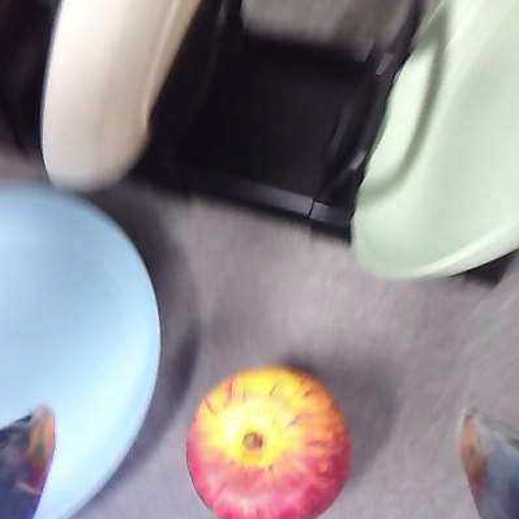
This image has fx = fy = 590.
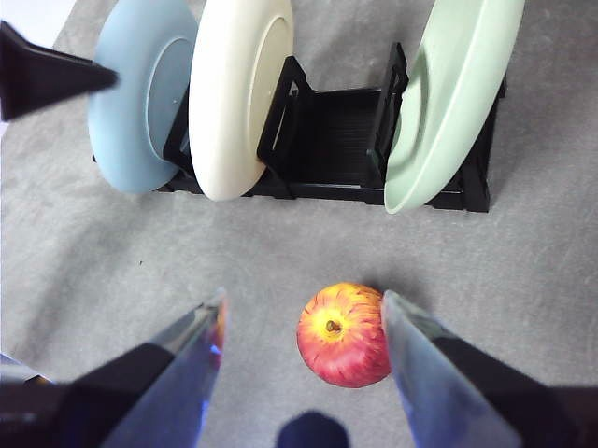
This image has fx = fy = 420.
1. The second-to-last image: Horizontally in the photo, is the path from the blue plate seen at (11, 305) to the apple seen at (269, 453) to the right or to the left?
right
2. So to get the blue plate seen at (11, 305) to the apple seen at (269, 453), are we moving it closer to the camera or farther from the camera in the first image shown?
closer
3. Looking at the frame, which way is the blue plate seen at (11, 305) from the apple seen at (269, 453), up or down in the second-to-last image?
up
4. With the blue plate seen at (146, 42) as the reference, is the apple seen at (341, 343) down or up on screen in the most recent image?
down
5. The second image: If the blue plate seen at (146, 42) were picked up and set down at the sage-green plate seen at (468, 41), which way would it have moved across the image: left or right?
right
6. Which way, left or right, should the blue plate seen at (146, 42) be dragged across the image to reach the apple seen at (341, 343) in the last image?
right
